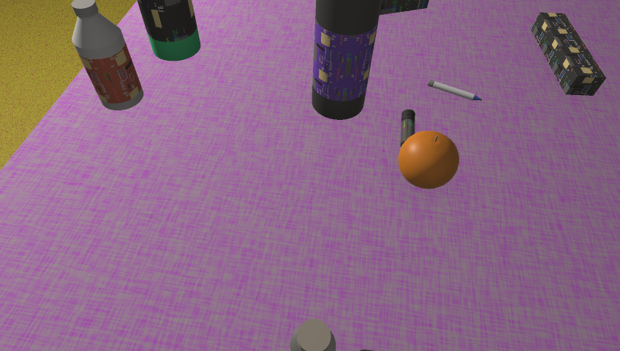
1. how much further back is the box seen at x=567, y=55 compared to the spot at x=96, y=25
About 15.8 centimeters
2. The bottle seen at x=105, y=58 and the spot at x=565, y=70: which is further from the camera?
The spot at x=565, y=70
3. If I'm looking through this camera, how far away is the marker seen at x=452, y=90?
About 71.6 centimeters
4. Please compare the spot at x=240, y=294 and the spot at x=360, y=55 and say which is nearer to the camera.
The spot at x=240, y=294
